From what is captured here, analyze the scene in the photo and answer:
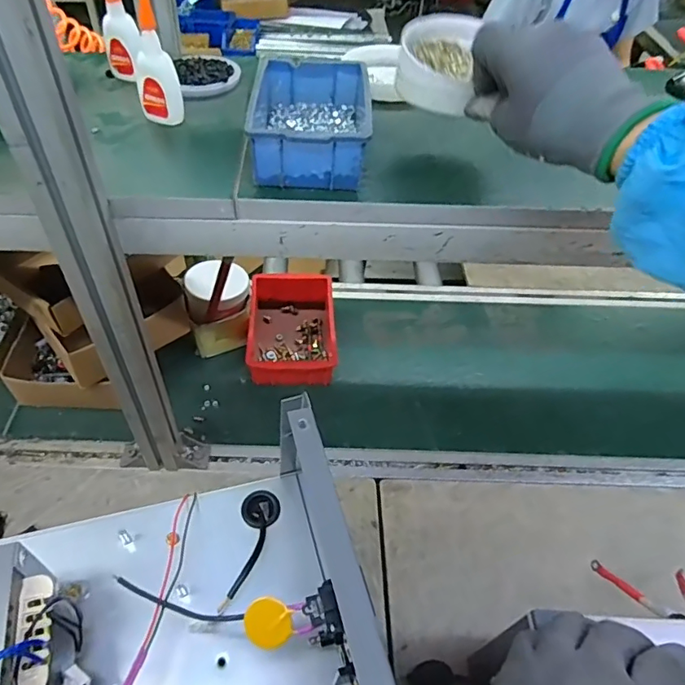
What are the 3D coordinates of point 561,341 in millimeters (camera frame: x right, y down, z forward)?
(348, -2, 859)

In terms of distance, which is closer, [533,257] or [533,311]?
[533,257]

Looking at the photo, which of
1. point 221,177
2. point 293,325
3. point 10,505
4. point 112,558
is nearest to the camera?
point 112,558

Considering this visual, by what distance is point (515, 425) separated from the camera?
0.777m

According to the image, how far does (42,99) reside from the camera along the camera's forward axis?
0.310m

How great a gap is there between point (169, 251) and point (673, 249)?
14.76 inches

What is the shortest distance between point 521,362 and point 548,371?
4.0cm

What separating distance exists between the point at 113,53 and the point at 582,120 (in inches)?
18.37

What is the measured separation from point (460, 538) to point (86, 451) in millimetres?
506

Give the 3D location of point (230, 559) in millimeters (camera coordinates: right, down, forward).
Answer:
(-88, 167, 396)

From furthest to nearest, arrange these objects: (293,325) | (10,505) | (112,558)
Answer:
1. (293,325)
2. (10,505)
3. (112,558)

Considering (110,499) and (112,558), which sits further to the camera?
(110,499)

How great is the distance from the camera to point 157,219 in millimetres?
429

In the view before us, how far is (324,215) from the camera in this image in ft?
1.435

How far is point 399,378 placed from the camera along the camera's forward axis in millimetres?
813

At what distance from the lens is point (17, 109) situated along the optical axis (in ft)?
1.025

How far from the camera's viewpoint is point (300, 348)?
0.816 m

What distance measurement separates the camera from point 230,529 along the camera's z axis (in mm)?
408

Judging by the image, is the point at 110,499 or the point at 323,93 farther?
the point at 110,499

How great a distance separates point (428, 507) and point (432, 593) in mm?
103

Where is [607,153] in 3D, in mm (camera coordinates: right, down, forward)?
(158, -114, 324)

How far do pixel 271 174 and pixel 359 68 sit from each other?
153mm

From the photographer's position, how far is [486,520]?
0.680 metres
